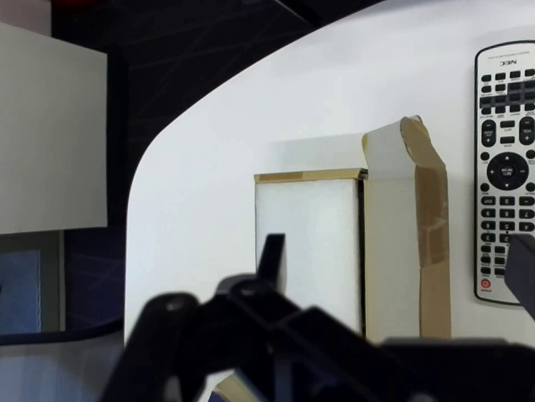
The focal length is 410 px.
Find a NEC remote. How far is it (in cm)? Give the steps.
Position in the image: (508, 173)
Edges: (507, 303), (509, 42)
Size in pixels = sqrt((509 - 507)^2 + (303 - 42)^2) = 261 px
Actual size ≈ 20.5 cm
Distance from the camera = focal length * actual size / size in pixels = 410 * 20.5 / 261 = 32.2 cm
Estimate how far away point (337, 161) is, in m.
0.41
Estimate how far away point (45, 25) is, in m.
1.86
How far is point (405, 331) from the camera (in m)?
0.31
